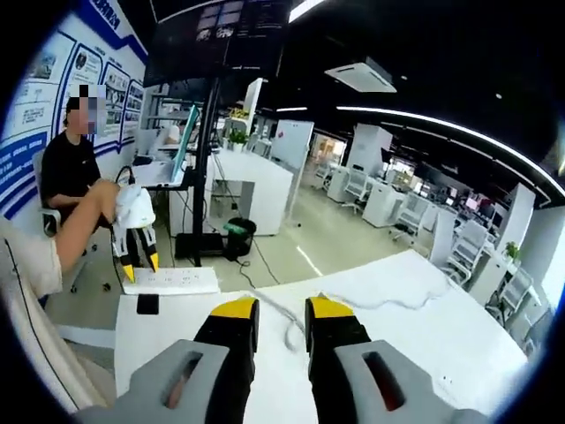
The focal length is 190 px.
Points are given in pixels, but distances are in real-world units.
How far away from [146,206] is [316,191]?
4545 millimetres

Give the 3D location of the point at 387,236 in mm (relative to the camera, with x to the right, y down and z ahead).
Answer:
(1918, 394, 2966)

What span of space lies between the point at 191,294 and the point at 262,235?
176.3 centimetres

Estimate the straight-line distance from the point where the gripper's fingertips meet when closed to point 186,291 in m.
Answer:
0.314

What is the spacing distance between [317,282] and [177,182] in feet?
1.704

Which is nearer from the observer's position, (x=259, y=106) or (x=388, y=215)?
(x=388, y=215)

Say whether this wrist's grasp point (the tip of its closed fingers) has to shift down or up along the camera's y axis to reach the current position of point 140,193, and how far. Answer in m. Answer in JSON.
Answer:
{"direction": "up", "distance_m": 0.091}

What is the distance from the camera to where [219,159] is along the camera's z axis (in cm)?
184.1

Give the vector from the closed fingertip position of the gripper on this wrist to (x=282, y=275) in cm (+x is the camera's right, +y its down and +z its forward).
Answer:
(-0.3, 47.3, 143.6)

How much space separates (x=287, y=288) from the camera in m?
0.429

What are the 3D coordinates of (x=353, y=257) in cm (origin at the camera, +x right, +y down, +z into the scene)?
(86.2, 51.8, 208.8)

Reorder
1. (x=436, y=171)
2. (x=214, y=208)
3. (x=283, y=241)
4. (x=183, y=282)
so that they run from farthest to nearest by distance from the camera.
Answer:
(x=436, y=171) → (x=214, y=208) → (x=283, y=241) → (x=183, y=282)

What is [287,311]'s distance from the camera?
1.183ft

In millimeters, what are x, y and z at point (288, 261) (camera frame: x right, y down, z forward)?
(60, 458, 1757)

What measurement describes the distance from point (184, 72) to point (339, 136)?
17.527 ft

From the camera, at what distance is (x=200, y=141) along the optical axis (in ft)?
2.117

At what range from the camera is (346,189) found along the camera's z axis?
373.5 cm

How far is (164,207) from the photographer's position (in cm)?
212.9

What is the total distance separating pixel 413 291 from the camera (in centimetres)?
48.6

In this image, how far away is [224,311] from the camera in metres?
0.085

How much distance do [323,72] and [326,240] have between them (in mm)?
3057

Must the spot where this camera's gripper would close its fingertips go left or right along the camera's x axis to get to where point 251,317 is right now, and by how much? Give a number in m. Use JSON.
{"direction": "left", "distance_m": 0.027}

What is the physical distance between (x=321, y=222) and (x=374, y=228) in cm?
115.9

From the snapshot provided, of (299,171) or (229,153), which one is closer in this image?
(299,171)

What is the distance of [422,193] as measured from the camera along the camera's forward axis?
3155mm

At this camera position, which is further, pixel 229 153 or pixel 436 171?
pixel 436 171

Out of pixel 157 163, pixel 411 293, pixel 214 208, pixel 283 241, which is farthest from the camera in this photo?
pixel 214 208
